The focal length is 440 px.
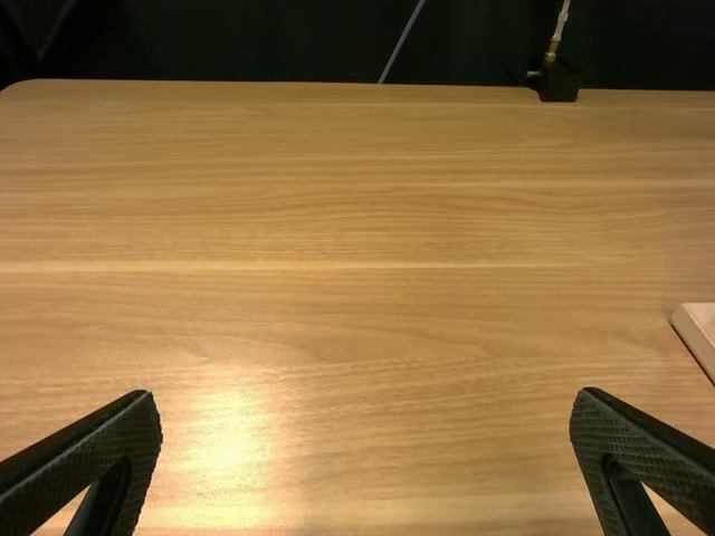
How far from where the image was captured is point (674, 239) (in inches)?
13.69

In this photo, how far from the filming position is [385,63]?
1.982ft

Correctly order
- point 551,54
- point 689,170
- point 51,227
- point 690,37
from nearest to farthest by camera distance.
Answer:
point 51,227 → point 689,170 → point 551,54 → point 690,37

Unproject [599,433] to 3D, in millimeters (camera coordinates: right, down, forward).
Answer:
(40, 28, 72)

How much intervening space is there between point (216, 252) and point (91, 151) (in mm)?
214

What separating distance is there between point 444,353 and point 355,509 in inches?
3.95

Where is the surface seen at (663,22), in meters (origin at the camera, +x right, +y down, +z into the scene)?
(0.419, -0.338, 0.601)

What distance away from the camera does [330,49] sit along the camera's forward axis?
23.13 inches

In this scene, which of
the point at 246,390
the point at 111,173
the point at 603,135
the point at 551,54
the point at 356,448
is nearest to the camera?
the point at 356,448

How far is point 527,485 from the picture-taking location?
203 millimetres

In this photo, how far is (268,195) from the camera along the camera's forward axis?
0.374m

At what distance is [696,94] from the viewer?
23.20 inches

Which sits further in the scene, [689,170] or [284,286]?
[689,170]

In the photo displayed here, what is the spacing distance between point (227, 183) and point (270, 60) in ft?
0.945

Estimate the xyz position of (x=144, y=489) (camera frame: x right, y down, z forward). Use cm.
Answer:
(-3.7, 3.9, 7.5)

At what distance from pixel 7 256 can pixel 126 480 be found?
0.323 metres

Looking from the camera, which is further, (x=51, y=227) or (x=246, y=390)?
(x=51, y=227)

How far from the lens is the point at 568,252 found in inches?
13.00

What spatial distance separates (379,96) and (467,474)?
0.458 meters

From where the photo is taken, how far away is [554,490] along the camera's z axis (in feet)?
0.662

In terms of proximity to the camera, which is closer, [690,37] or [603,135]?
[603,135]

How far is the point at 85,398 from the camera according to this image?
22.9 centimetres

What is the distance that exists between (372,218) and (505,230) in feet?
0.350
